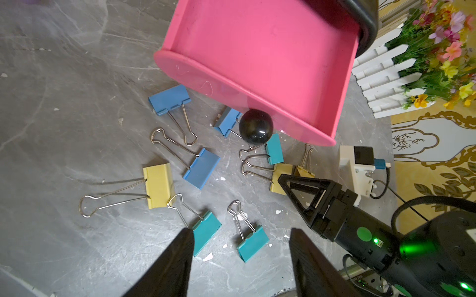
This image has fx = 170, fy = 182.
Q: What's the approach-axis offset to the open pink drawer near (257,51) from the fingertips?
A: 12.0 centimetres forward.
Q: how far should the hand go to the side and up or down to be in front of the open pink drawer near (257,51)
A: 1.8 centimetres to the right and 9.1 centimetres up should do it.
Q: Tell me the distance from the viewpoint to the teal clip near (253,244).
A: I'd say 26.1 centimetres.
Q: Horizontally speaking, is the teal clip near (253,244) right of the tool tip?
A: Yep
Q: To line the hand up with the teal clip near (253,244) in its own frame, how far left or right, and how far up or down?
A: To line the gripper up with the teal clip near (253,244) in its own frame, it should move 2.4 centimetres to the right and 16.2 centimetres down.
